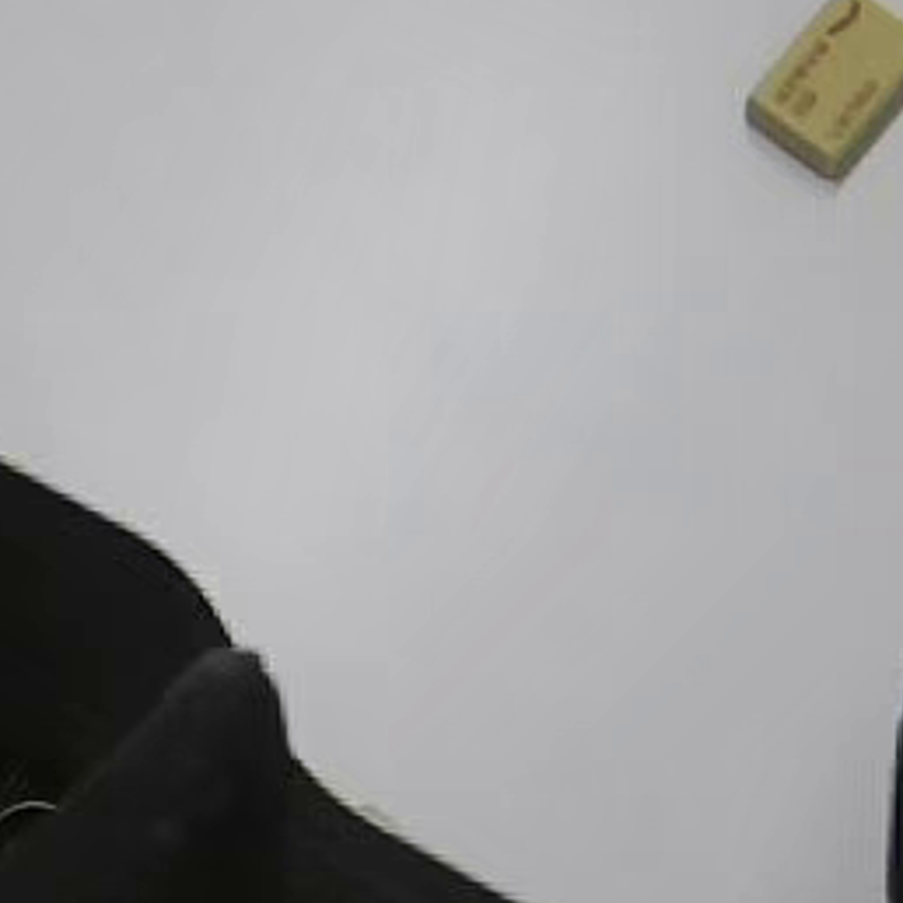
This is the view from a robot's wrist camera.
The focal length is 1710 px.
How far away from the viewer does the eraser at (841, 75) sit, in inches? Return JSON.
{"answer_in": 13.0}
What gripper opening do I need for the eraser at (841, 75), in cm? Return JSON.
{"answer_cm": 3.4}
